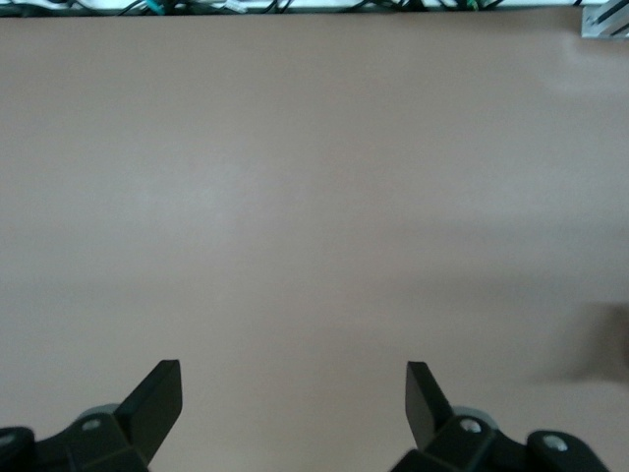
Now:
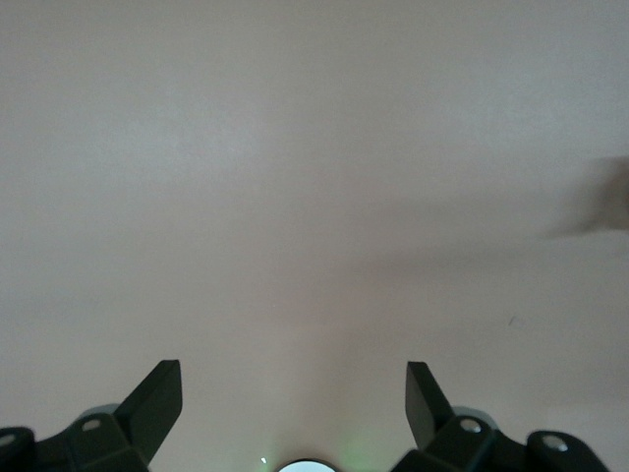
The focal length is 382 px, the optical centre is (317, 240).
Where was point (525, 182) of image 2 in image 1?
[510, 321]
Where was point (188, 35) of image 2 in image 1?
[164, 146]
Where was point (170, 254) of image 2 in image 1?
[124, 361]
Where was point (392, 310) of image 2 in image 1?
[356, 446]
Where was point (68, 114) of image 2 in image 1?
[39, 212]
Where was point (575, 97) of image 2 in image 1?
[566, 237]
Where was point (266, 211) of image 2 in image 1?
[228, 328]
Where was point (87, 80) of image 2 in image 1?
[62, 181]
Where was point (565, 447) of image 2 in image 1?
on the gripper
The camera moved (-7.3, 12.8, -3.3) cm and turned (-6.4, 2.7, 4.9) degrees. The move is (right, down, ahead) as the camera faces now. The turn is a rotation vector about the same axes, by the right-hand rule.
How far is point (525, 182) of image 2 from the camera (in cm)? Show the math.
Match in image 1: (510, 321)
Lens distortion: small
Without the rotation = (510, 321) rotated by (6.4, -2.7, -4.9) degrees = (489, 261)
Parallax in y = 261 - 182 = 79 px
Pixels from centre = 261 - 240 = 21 px
Depth = (focal length * move down - pixels from centre * move ahead) / parallax = (382 * 12.8 - 21 * (-3.3)) / 79 = (4889.6 - (-69.3)) / 79 = 4958.9 / 79 = 62.8 cm
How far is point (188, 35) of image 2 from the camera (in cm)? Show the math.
Match in image 1: (164, 146)
Lens distortion: small
Without the rotation = (164, 146) rotated by (6.4, -2.7, -4.9) degrees = (127, 112)
Parallax in y = 112 - 35 = 77 px
Pixels from centre = 112 - 240 = -128 px
Depth = (focal length * move down - pixels from centre * move ahead) / parallax = (382 * 12.8 - (-128) * (-3.3)) / 77 = (4889.6 - 422.4) / 77 = 4467.2 / 77 = 58.0 cm
